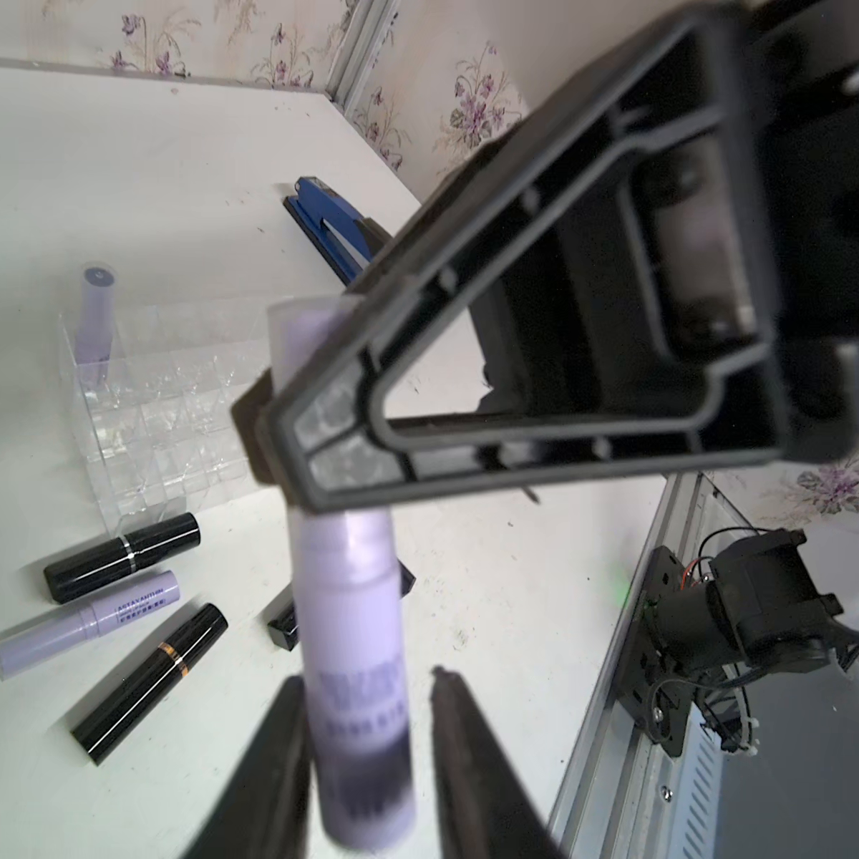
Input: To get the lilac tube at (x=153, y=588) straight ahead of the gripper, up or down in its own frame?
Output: Down
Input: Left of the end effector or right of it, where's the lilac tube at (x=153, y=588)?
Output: Left
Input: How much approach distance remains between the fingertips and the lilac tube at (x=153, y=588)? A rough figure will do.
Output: 5 in
